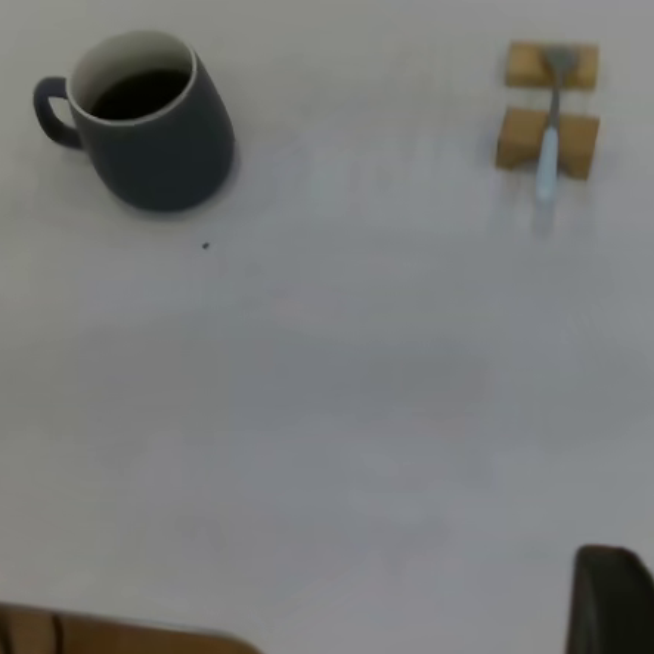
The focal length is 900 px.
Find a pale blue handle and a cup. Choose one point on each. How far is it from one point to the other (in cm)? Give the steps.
Pale blue handle: pixel (545, 183), depth: about 55.0 cm
Cup: pixel (152, 129), depth: about 53.1 cm
Gap across the image: about 23.7 cm
Depth gap = 55.0 - 53.1 = 1.9 cm
Straight-line distance = sqrt(gap across the image^2 + depth gap^2) = sqrt(23.7^2 + 1.9^2) = 23.8 cm
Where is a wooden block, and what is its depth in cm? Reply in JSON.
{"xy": [523, 126], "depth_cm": 58.2}
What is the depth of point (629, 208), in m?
0.570
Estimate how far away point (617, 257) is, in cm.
55.5
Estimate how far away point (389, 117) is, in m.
0.616
